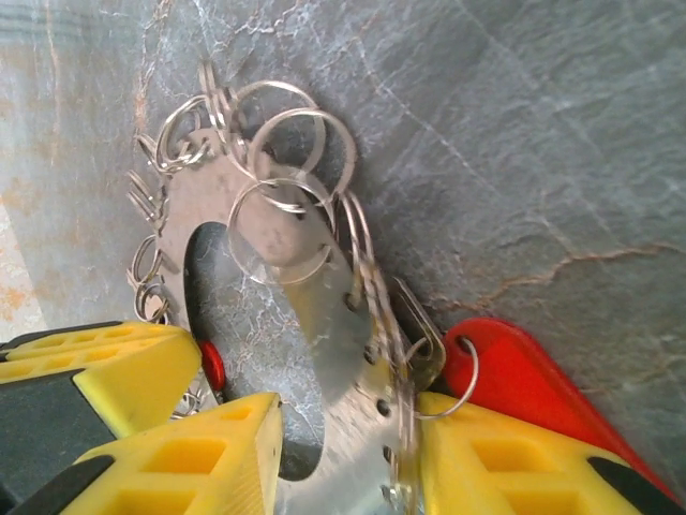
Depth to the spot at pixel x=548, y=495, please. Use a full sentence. Looking through the camera, the spot at pixel x=548, y=495 is about 2.3 inches away.
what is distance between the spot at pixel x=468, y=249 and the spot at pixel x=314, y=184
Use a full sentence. The distance separating the spot at pixel x=468, y=249 and the spot at pixel x=314, y=184 is roughly 1.5 inches.
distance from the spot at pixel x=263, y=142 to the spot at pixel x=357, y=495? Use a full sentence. The actual distance between the spot at pixel x=263, y=142 and the spot at pixel x=357, y=495 is close to 3.6 inches.
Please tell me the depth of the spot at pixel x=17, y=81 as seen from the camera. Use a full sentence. The distance from the camera to the spot at pixel x=17, y=81 is 12.0 inches.
